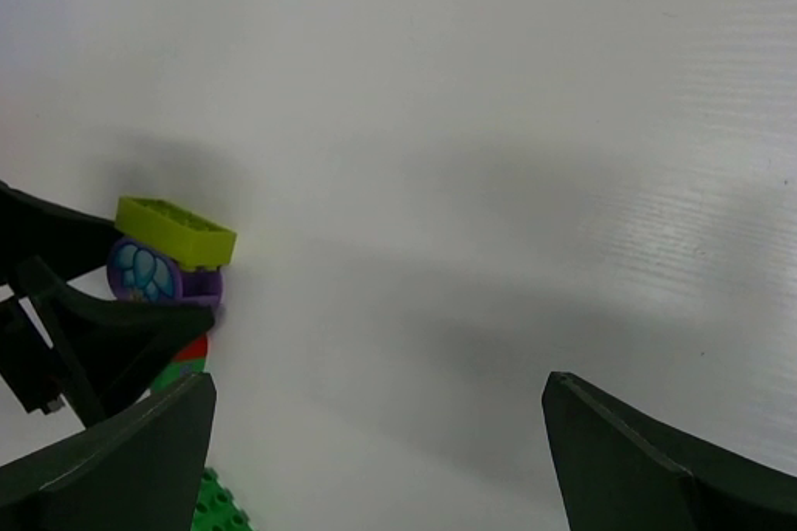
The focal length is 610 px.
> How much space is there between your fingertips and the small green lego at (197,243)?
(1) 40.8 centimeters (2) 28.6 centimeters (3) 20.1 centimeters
3
